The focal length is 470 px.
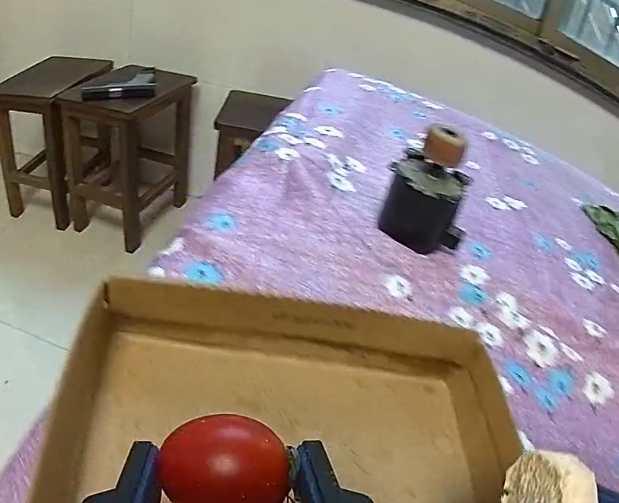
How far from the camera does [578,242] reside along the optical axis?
474mm

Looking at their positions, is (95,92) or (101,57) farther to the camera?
(101,57)

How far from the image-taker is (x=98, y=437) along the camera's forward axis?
0.170 m

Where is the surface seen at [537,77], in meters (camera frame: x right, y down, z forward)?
(0.661, -0.512, 1.166)

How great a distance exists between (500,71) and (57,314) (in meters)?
1.401

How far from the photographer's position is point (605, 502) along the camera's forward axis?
12.5 cm

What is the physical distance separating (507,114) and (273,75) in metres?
0.689

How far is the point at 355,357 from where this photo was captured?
0.244m

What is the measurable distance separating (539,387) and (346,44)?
1.174m

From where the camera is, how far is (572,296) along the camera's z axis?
38.3cm

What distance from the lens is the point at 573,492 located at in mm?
121

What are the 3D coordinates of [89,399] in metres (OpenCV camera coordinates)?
(-0.093, 0.061, 0.176)

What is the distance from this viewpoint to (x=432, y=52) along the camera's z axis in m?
1.207

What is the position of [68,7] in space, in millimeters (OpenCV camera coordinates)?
(-745, -866, 1280)

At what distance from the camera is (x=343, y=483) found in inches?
7.51

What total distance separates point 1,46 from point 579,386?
1922 mm

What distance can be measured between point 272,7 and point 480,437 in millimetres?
1285

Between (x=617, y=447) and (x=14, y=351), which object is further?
(x=14, y=351)

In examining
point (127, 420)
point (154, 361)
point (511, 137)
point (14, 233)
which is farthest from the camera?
point (14, 233)

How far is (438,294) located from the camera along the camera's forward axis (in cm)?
32.2

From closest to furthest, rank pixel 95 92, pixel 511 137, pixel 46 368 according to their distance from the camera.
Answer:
pixel 511 137 < pixel 46 368 < pixel 95 92

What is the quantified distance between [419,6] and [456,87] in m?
0.249

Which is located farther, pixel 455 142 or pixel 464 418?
pixel 455 142
